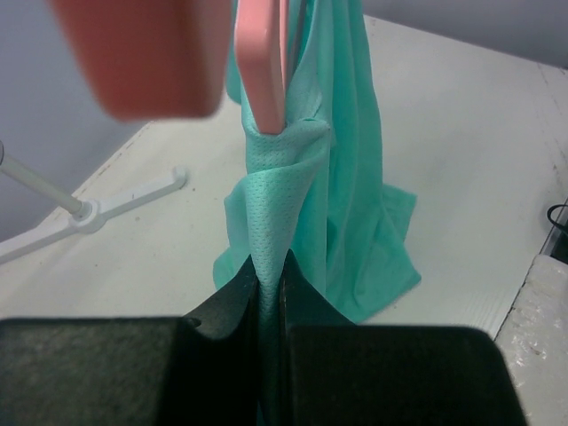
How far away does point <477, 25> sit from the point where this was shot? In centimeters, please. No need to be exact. 66 centimeters from the camera.
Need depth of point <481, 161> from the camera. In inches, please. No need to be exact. I'd estimate 21 inches.
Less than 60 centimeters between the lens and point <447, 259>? yep
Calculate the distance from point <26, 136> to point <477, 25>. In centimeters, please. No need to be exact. approx 85 centimeters
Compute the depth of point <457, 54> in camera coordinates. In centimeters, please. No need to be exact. 65 centimeters.
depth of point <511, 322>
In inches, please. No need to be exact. That's 17 inches.
